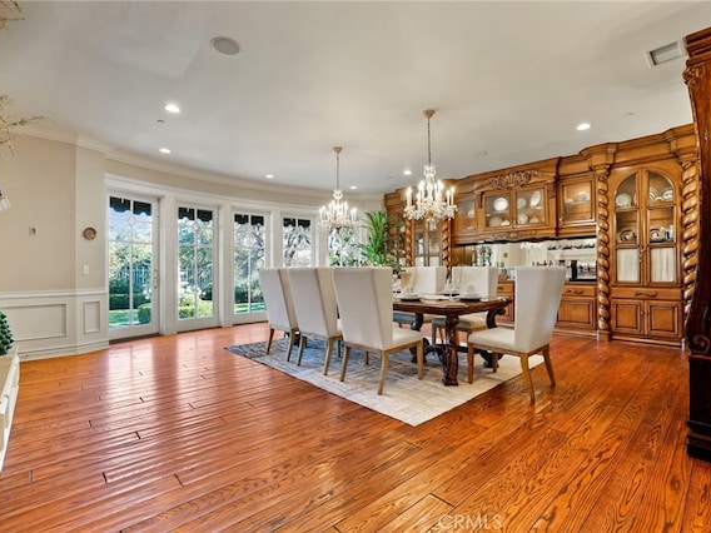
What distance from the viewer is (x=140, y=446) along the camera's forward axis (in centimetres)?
217

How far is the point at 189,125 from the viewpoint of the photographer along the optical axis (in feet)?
13.3

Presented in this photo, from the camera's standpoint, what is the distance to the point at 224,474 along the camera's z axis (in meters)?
1.84

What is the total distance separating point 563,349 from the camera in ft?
14.1

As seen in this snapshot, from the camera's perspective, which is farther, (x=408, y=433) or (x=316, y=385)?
(x=316, y=385)

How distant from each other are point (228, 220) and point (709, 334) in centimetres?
641

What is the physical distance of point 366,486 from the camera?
171cm

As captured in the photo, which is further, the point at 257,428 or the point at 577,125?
the point at 577,125

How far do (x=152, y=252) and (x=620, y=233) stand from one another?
23.1 ft

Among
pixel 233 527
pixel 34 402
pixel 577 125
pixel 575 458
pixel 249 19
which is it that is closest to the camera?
pixel 233 527

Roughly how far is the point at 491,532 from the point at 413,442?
75cm

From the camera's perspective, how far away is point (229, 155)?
5172mm

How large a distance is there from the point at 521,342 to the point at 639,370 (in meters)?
1.71

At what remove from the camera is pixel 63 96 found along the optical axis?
3379 millimetres

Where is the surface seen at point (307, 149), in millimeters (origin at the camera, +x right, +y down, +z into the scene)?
(-655, -1615, 4890)

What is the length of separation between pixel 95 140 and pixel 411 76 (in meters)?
4.03

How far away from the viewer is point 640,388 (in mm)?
2924

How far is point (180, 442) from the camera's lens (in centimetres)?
220

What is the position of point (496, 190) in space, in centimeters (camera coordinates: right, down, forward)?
(247, -132, 606)

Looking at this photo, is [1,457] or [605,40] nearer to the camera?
[1,457]

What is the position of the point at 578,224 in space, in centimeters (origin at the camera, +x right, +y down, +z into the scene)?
(338, -63, 518)

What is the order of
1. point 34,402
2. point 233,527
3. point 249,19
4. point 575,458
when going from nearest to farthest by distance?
point 233,527 → point 575,458 → point 249,19 → point 34,402

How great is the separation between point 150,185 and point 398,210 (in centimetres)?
458
